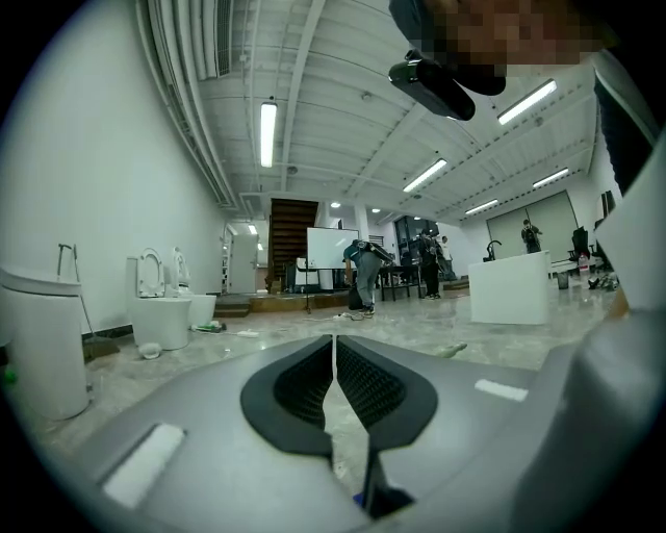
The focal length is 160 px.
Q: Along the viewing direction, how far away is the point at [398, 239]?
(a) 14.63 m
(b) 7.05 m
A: (b)
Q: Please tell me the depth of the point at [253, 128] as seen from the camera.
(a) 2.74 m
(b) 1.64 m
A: (b)
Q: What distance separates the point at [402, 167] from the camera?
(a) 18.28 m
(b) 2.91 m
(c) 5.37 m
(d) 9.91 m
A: (b)
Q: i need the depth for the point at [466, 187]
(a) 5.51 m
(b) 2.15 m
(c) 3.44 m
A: (c)
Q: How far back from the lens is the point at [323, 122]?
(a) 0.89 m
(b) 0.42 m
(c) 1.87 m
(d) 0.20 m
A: (c)
